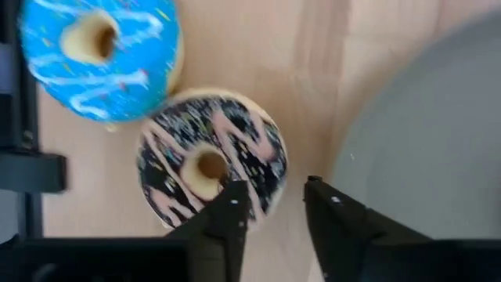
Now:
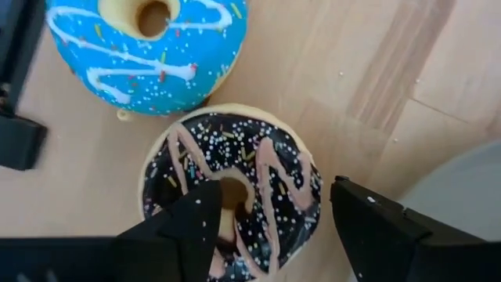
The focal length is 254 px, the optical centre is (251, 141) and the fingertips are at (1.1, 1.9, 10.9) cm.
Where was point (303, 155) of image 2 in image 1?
[252, 113]
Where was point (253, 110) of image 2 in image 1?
[202, 90]
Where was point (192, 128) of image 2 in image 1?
[158, 119]
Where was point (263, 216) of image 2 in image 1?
[236, 174]
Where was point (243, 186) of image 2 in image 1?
[219, 157]
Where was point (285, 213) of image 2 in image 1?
[253, 167]
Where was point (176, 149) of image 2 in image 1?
[152, 140]
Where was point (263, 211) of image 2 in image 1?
[235, 169]
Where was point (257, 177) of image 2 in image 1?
[220, 142]
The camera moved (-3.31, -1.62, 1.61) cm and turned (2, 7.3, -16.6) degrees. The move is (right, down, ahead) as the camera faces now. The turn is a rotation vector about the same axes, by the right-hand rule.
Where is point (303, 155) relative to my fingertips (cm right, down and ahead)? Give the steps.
In image 1: (252, 113)
Lens distortion: small
Corrected for the turn = (252, 113) rotated by (-2, -7.3, 16.6) degrees = (227, 118)
Disparity in x = 227 - 303 = -76 px
Pixels from centre = 227 - 251 = -24 px
Depth = (focal length · move right - pixels from centre · move ahead) / disparity = (254 · (-3.31) - (-24) · 1.61) / (-76) = (-840.74 - (-38.64)) / (-76) = -802.1 / (-76) = 10.6 cm
Right of the camera = (x - centre x) · depth / focal length = (303 - 251) · 10.6 / 254 = 2.2 cm
Down from the camera = (y - centre y) · depth / focal length = (155 - 141) · 10.6 / 254 = 0.6 cm
From the fingertips = (right, down, depth) - fingertips = (2.2, 0.6, 10.6) - (1.1, 1.9, 10.9) = (1.1, -1.3, -0.3) cm
Between the fingers? maybe
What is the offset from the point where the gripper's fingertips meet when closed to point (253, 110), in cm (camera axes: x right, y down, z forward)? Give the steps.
In image 1: (202, 90)
Lens distortion: small
Corrected for the turn = (202, 90) rotated by (-2, -7.3, 16.6) degrees = (184, 81)
Disparity in x = 184 - 253 = -69 px
Pixels from centre = 184 - 251 = -67 px
Depth = (focal length · move right - pixels from centre · move ahead) / disparity = (254 · (-3.31) - (-67) · 1.61) / (-69) = (-840.74 - (-107.87)) / (-69) = -732.87 / (-69) = 10.6 cm
Right of the camera = (x - centre x) · depth / focal length = (253 - 251) · 10.6 / 254 = 0.1 cm
Down from the camera = (y - centre y) · depth / focal length = (110 - 141) · 10.6 / 254 = -1.3 cm
From the fingertips = (right, down, depth) - fingertips = (0.1, -1.3, 10.6) - (1.1, 1.9, 10.9) = (-1.0, -3.2, -0.3) cm
Between the fingers? no
